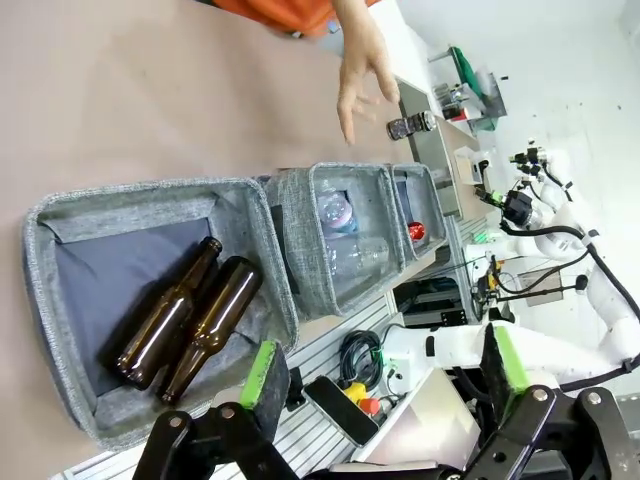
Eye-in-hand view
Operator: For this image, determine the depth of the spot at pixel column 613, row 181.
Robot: roughly 2.814 metres
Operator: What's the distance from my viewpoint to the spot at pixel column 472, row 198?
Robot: roughly 2.109 metres
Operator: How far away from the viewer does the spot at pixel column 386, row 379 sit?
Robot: roughly 0.951 metres
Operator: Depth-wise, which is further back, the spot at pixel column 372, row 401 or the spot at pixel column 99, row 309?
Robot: the spot at pixel column 372, row 401
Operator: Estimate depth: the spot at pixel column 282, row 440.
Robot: roughly 0.665 metres
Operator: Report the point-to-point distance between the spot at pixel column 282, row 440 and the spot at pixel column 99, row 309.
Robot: roughly 0.499 metres
